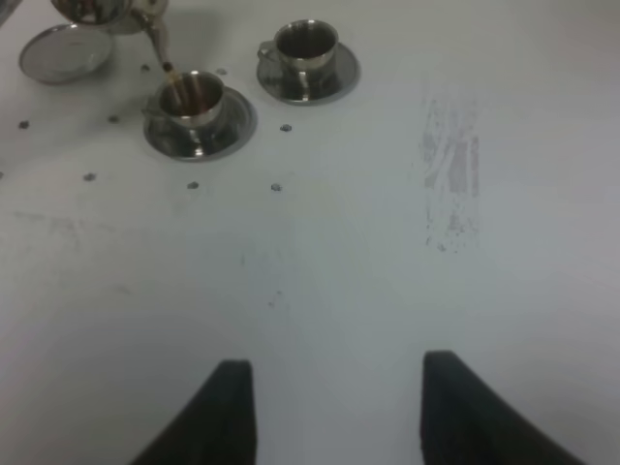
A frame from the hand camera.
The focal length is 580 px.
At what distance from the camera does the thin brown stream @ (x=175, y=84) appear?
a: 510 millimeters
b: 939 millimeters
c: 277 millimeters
a
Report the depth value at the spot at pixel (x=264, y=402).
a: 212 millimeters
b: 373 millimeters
b
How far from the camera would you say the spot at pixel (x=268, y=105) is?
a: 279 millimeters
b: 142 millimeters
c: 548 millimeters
c
